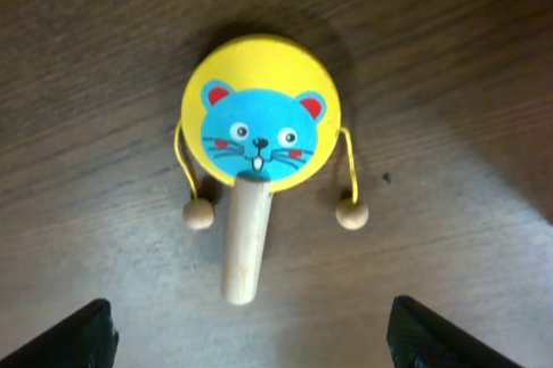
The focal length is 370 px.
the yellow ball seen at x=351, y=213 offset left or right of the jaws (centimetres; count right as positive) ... 4
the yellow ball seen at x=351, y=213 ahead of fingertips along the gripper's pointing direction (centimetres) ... 5
